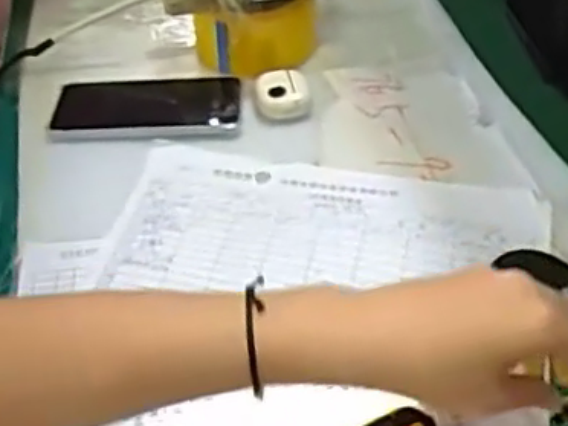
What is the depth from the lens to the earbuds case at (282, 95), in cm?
72.9
